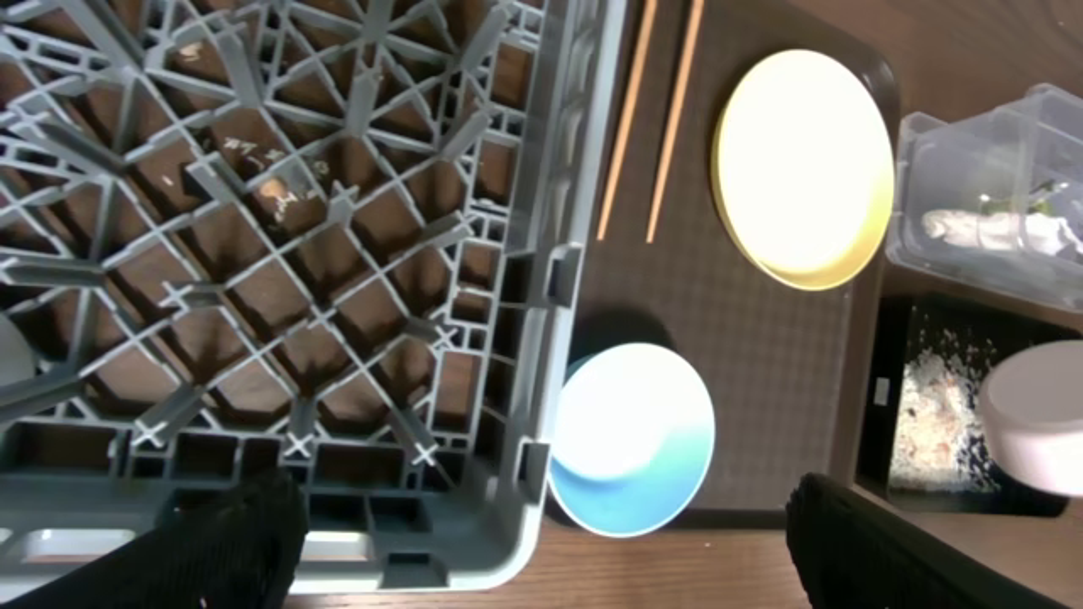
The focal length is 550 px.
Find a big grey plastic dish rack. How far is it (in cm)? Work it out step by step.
Pixel: (400, 538)
Edges: (21, 300), (574, 300)
Span in pixels = 574 − 21 = 553 px
Physical span ≈ 25.5 cm
Distance = focal length × physical span / span in pixels = 550 × 25.5 / 553 = 25.4 cm
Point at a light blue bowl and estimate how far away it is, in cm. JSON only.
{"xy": [626, 504], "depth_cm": 35.9}
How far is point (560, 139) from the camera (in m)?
0.294
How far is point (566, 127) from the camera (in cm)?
28.9
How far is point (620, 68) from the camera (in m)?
0.378
